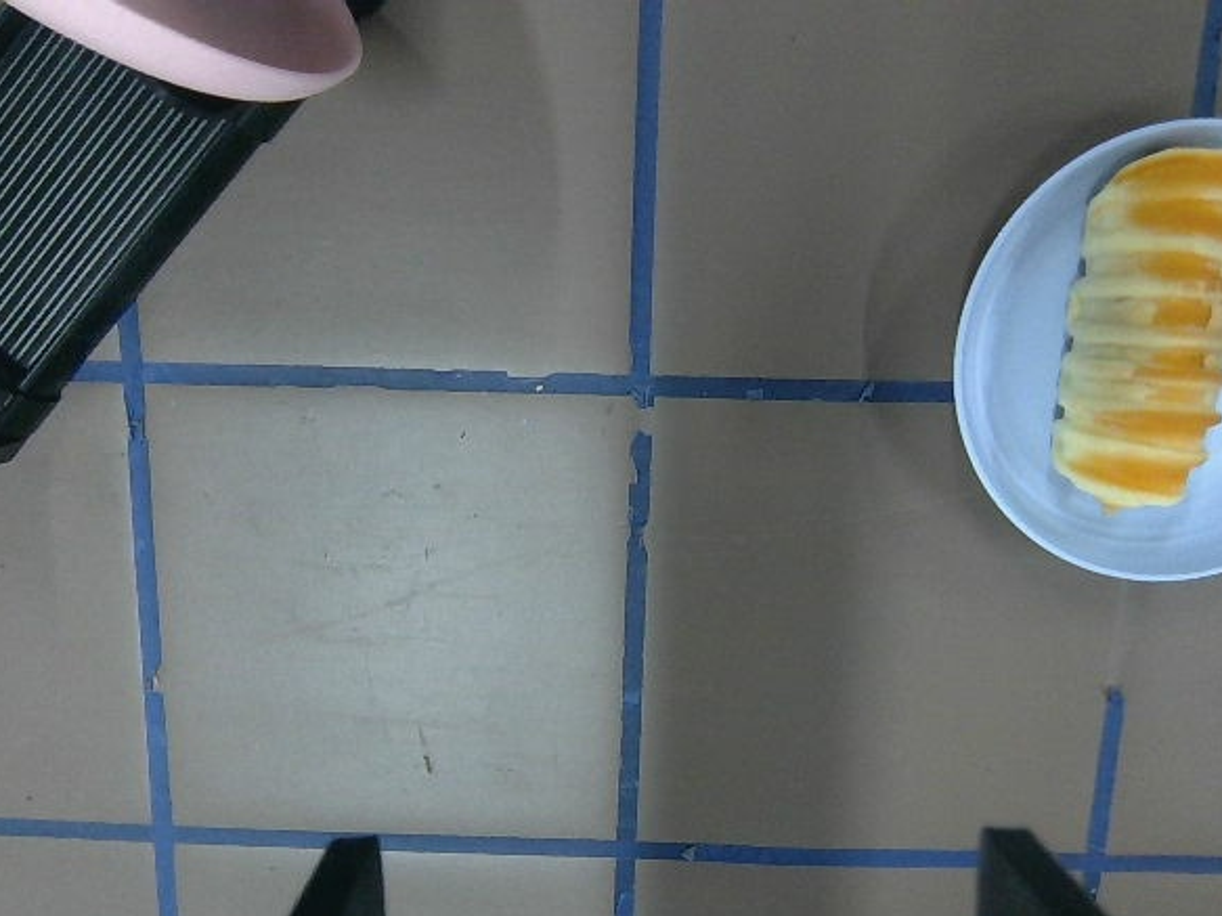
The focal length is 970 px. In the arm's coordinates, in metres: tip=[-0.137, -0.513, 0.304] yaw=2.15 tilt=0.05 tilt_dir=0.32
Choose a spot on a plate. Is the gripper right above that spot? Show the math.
Plate: pixel (1013, 323)
Where the gripper would land: (634, 525)
Error right in the image ≈ 0.172 m
Error up in the image ≈ 0.091 m
Image right, in the arm's axes = (cos(yaw), sin(yaw)) = (cos(2.15), sin(2.15)) = (-0.547, 0.837)
Image up, in the arm's axes = (-sin(yaw), cos(yaw)) = (-0.837, -0.547)
Move = error right · image right + error up · image up = 0.172 · (-0.547, 0.837) + 0.091 · (-0.837, -0.547) = (-0.170, 0.094) m
New position = tip + move = (-0.137, -0.513) + (-0.170, 0.094) = (-0.307, -0.419) m
Distance to move = √((-0.170)² + 0.094²) = 0.194 m
Lined up (within 0.02 m)? 0.194 ≥ 0.02, so no
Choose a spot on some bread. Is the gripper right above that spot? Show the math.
Bread: pixel (1158, 298)
Where the gripper would land: (634, 525)
Error right in the image ≈ 0.214 m
Error up in the image ≈ 0.098 m
Image right, in the arm's axes = (cos(yaw), sin(yaw)) = (cos(2.15), sin(2.15)) = (-0.547, 0.837)
Image up, in the arm's axes = (-sin(yaw), cos(yaw)) = (-0.837, -0.547)
Move = error right · image right + error up · image up = 0.214 · (-0.547, 0.837) + 0.098 · (-0.837, -0.547) = (-0.199, 0.126) m
New position = tip + move = (-0.137, -0.513) + (-0.199, 0.126) = (-0.336, -0.387) m
Distance to move = √((-0.199)² + 0.126²) = 0.236 m
Lined up (within 0.02 m)? 0.236 ≥ 0.02, so no
